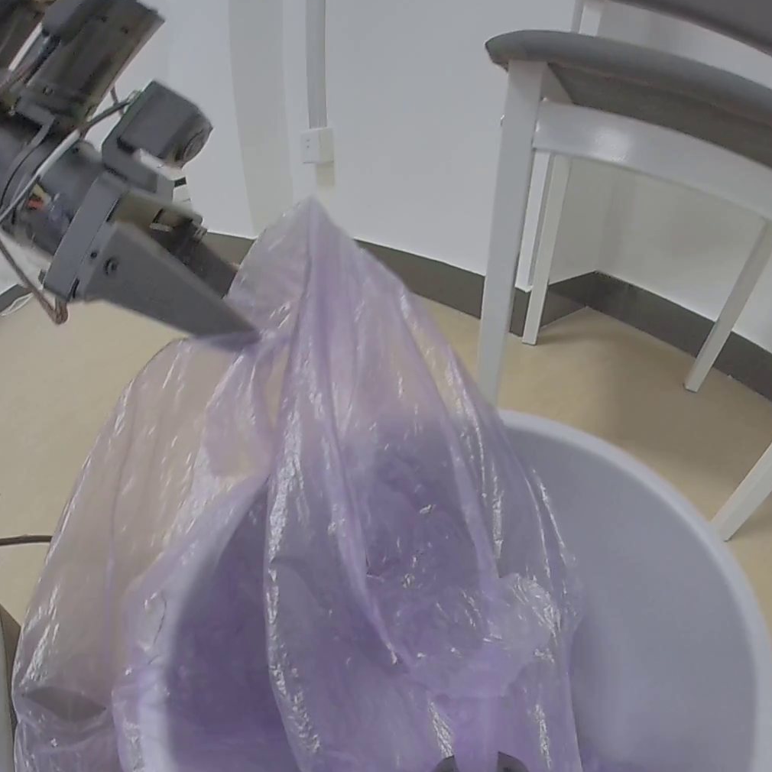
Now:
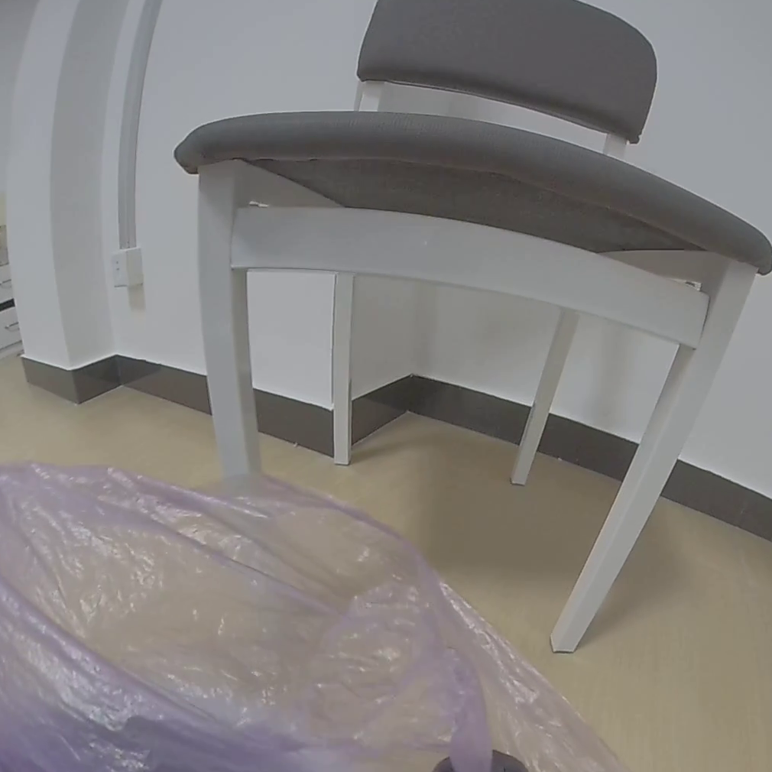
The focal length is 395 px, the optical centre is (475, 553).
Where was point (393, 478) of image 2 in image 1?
[576, 363]
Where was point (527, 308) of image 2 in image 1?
[720, 224]
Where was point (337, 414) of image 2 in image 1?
[533, 296]
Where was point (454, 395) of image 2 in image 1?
[636, 297]
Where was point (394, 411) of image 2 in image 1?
[574, 304]
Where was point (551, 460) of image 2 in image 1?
[722, 377]
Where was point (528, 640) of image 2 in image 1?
hidden
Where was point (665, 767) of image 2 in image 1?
out of view
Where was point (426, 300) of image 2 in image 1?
[619, 201]
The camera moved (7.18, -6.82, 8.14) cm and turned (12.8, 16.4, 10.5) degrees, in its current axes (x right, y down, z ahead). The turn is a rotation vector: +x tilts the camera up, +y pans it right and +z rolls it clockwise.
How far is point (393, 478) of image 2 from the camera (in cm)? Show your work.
Match in image 1: (576, 363)
Lens distortion: too large to triangulate
Depth: about 67.7 cm
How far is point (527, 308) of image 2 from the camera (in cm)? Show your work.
Match in image 1: (720, 224)
Lens distortion: too large to triangulate
Depth: about 70.0 cm
